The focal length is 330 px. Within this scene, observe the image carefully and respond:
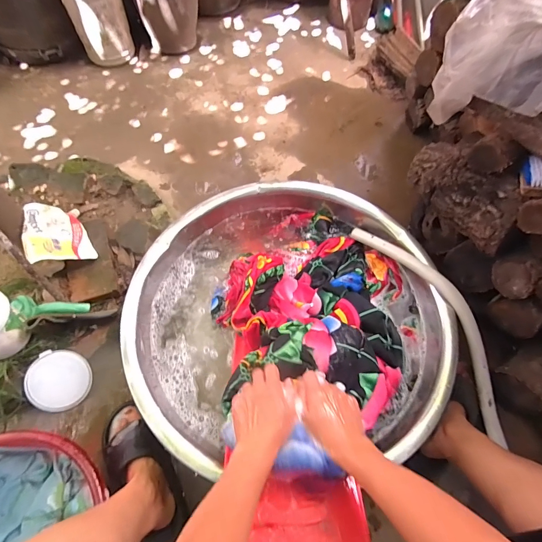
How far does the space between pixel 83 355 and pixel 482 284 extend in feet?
3.00

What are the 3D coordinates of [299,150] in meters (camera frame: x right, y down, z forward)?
(0.097, -0.411, 1.113)

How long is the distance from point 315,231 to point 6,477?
0.77 m

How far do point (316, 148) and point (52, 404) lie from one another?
1029 millimetres

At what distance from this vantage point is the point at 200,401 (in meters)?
0.62

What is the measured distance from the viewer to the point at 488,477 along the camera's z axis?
498 millimetres

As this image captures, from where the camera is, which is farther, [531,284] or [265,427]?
[531,284]

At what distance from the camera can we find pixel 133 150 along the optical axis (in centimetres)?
108.3

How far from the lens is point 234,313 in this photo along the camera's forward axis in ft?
2.16

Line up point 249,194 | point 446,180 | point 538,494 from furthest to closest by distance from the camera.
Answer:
1. point 249,194
2. point 446,180
3. point 538,494

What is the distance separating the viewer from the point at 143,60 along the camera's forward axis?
1.28 metres

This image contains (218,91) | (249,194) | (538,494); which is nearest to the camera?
(538,494)

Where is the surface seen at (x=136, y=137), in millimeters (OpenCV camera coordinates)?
(-457, -454, 1111)

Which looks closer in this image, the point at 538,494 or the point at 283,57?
the point at 538,494

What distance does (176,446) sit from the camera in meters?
0.52

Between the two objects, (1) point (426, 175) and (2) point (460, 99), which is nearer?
(2) point (460, 99)

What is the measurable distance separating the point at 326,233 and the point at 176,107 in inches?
30.47

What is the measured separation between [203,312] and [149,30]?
1162mm

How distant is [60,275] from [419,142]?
1.19 metres

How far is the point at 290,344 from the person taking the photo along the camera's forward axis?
1.755 ft

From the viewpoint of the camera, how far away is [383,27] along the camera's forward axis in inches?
53.14

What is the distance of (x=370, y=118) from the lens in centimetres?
116.7

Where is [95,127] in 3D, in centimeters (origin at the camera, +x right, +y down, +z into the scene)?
(-60.7, -49.7, 112.8)
